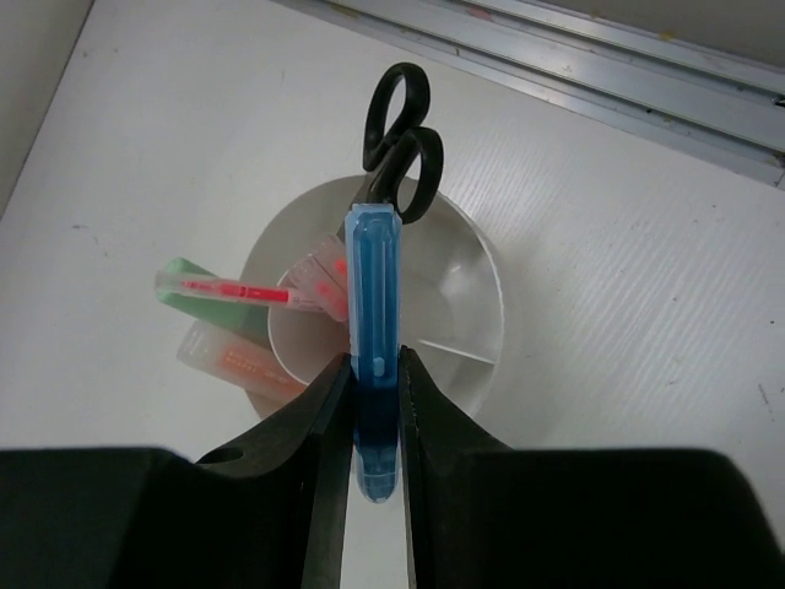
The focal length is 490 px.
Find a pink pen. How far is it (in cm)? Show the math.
Location: (191, 285)
Edge pixels: (156, 280), (314, 301)
Span in the image = √((314 − 156)² + (301 − 280)²) = 159 px
True span ≈ 6.7 cm
Distance = focal length × true span / span in the image = 490 × 6.7 / 159 = 20.6 cm
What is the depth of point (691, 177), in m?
0.27
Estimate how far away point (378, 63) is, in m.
0.35
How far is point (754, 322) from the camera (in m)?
0.25
